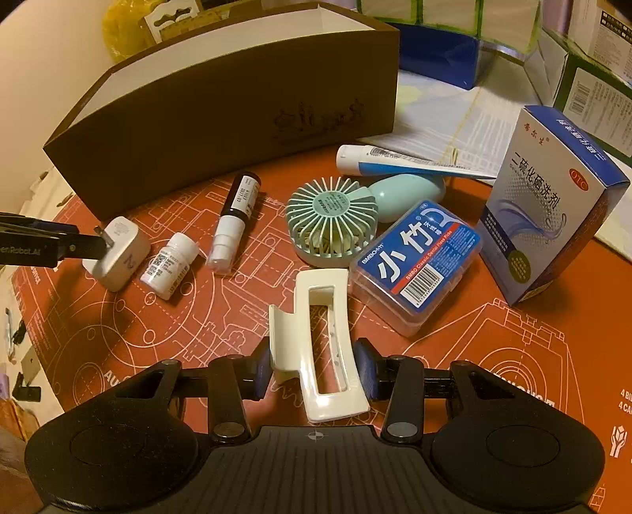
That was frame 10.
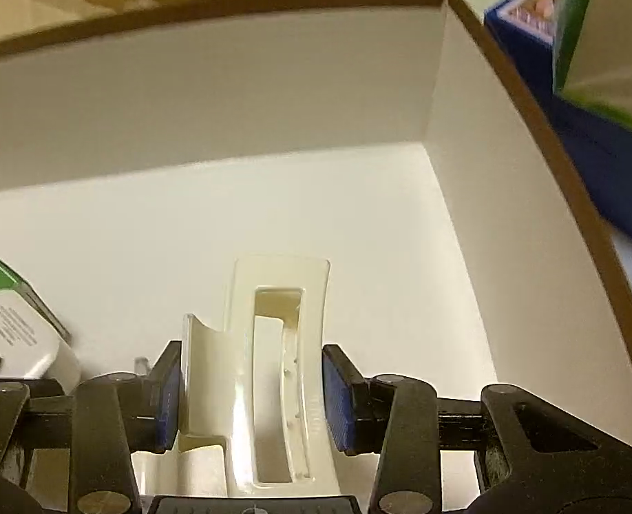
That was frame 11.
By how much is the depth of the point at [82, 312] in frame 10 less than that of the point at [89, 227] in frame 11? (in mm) 87mm
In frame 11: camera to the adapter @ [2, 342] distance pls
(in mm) Around 168mm
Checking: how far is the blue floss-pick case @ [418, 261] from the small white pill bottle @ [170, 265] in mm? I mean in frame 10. Around 169mm
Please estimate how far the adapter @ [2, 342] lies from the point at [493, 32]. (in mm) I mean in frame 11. Around 302mm
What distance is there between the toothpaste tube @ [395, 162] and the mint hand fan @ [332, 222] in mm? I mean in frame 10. Around 77mm
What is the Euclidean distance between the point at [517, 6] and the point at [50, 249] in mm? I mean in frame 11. Around 328mm
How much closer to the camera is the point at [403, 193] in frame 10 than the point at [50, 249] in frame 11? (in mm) 84mm
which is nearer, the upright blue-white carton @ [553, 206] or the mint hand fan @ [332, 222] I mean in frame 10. The upright blue-white carton
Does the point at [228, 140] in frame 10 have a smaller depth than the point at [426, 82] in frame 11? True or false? True
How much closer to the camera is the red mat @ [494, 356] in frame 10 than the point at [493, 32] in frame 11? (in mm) 114mm
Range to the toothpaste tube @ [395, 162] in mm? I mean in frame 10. Around 212mm
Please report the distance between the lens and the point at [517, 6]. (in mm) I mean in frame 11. Around 276mm
